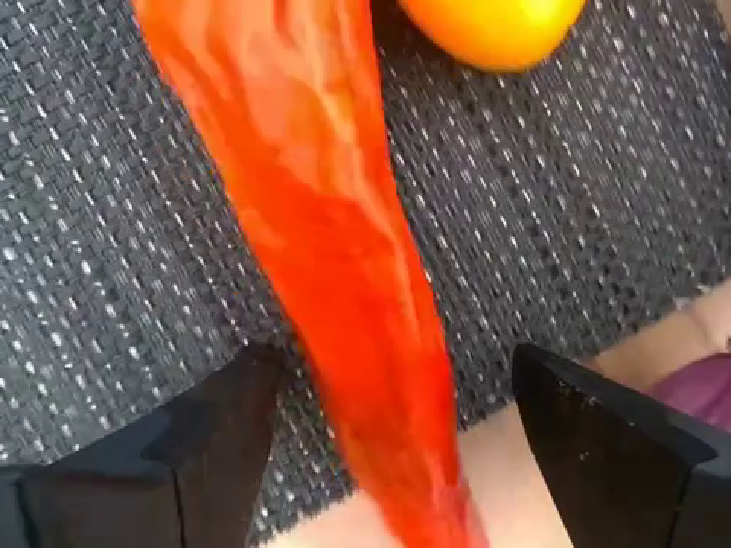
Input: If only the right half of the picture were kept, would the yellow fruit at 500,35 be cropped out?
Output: no
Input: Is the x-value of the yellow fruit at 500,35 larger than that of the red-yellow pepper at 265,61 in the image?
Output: yes
